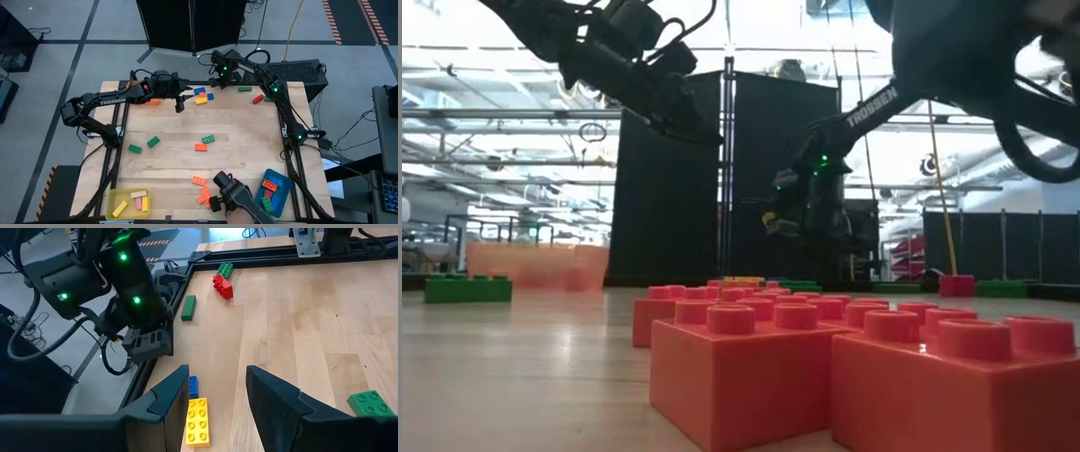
Q1. Camera-wise, the spot at (x=339, y=290) or the yellow block at (x=198, y=422), which is closer?
A1. The yellow block at (x=198, y=422)

Q2. What's the as-the-crow-flies distance from the yellow block at (x=198, y=422) to the spot at (x=147, y=346)?
A2. About 12.7 centimeters

Q3. Let me know the depth of the spot at (x=183, y=251).
A3. About 260.0 centimeters

Q4. Need the farther of the spot at (x=147, y=346) and the spot at (x=239, y=386) from the camera.
A4. The spot at (x=239, y=386)

Q5. The spot at (x=339, y=263) or the spot at (x=103, y=407), which one's closer?
A5. The spot at (x=339, y=263)

